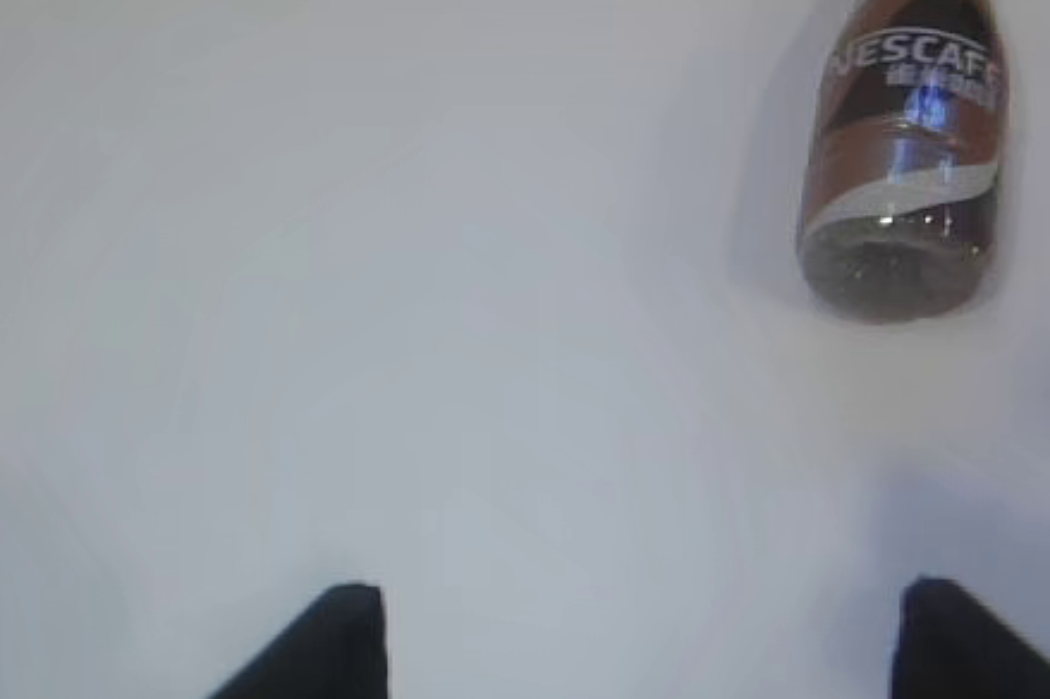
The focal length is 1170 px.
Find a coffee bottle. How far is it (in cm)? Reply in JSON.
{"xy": [907, 94], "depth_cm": 34.2}
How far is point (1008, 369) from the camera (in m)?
0.367
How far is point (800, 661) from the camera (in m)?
0.339
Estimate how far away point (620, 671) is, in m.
0.342
